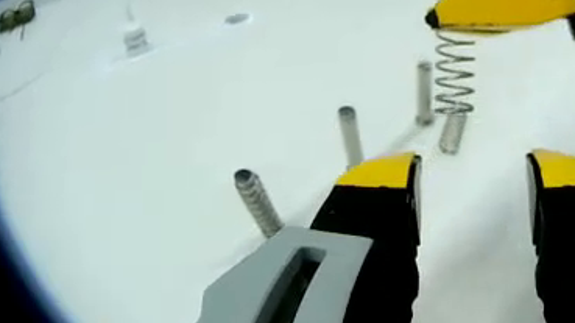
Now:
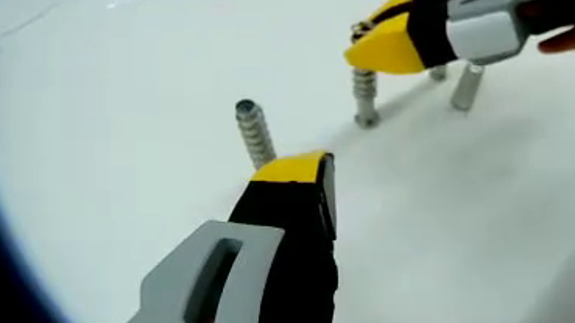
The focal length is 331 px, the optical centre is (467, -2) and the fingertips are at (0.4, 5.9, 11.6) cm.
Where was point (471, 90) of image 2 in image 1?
[457, 131]
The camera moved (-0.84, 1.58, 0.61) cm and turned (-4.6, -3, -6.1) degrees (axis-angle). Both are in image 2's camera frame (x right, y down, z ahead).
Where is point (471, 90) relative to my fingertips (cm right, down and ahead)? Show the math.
Same point in image 1: (457, 131)
Lens distortion: too large to triangulate
Depth by eye ≈ 25.0 cm
Right of the camera ≈ 0.3 cm
Down from the camera ≈ 7.1 cm
From the fingertips = (right, down, depth) - fingertips = (0.3, 7.1, 25.0) - (0.4, 5.9, 11.6) = (-0.1, 1.2, 13.4) cm
Between the fingers? no
